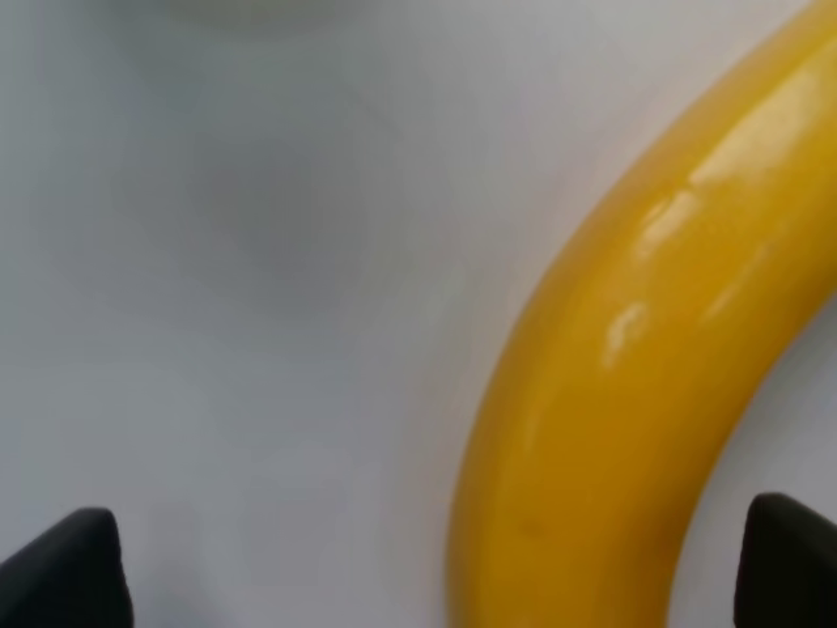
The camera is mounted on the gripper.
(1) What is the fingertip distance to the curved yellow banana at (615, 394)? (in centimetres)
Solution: 3.2
